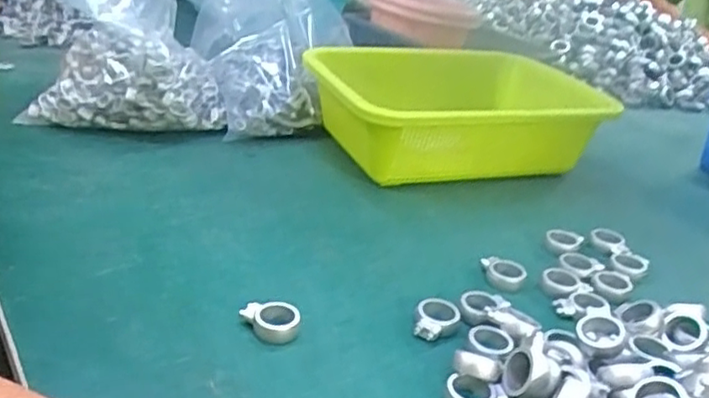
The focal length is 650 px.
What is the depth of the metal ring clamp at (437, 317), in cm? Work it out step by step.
Opposite edges: (415, 319), (461, 319)
True span ~ 2.7 cm
Apparent span = 461 - 415 = 46 px
Distance = focal length * true span / apparent span = 650 * 2.7 / 46 = 38.2 cm
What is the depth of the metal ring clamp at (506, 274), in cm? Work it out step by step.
Opposite edges: (480, 263), (527, 274)
True span ~ 3.3 cm
Apparent span = sqrt((527 - 480)**2 + (274 - 263)**2) = 48 px
Distance = focal length * true span / apparent span = 650 * 3.3 / 48 = 44.7 cm
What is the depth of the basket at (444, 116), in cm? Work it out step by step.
Opposite edges: (321, 112), (621, 112)
True span ~ 29.1 cm
Apparent span = 621 - 321 = 300 px
Distance = focal length * true span / apparent span = 650 * 29.1 / 300 = 63.0 cm
